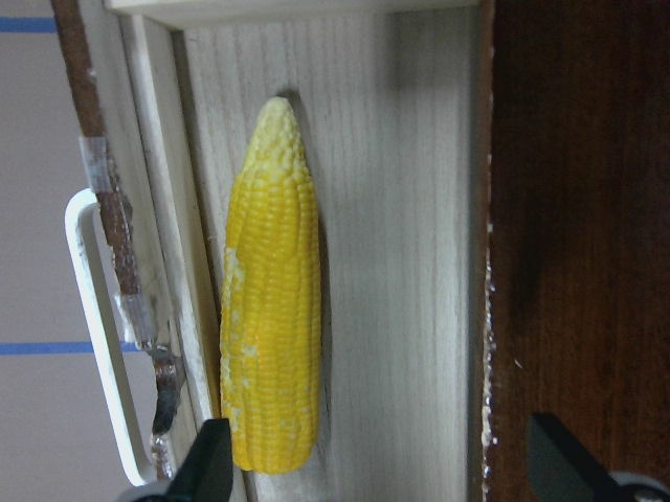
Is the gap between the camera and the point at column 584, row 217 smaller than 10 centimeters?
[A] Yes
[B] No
[B] No
